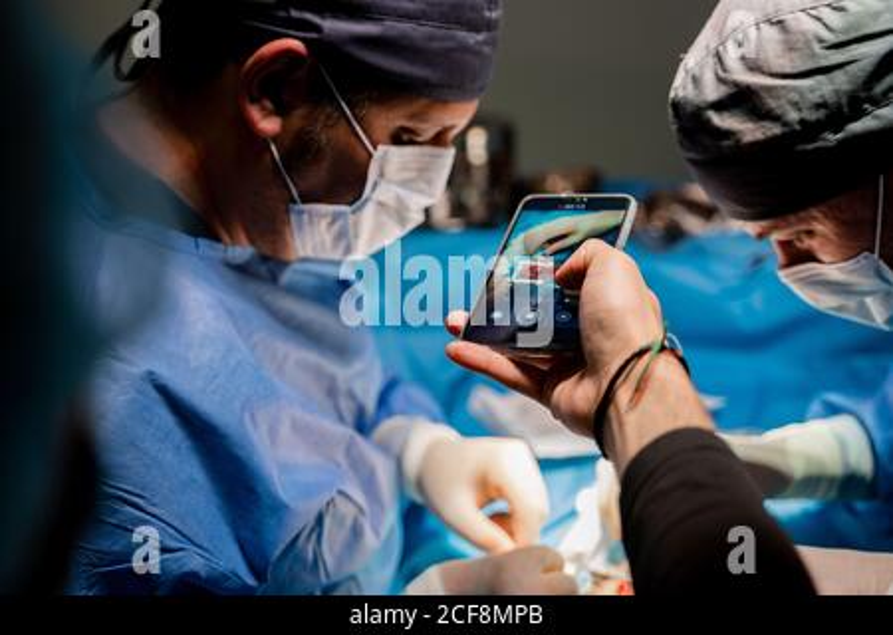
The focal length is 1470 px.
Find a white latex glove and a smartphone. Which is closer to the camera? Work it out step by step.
White latex glove: pixel (471, 481), depth ~ 121.8 cm
Smartphone: pixel (532, 268), depth ~ 110.2 cm
Comparison: 110.2 < 121.8
Closer: smartphone
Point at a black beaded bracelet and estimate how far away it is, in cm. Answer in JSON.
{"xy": [622, 376], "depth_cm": 94.2}
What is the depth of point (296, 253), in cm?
119.5
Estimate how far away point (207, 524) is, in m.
1.130
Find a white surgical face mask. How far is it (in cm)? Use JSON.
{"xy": [378, 203], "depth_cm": 115.4}
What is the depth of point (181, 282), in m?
1.147
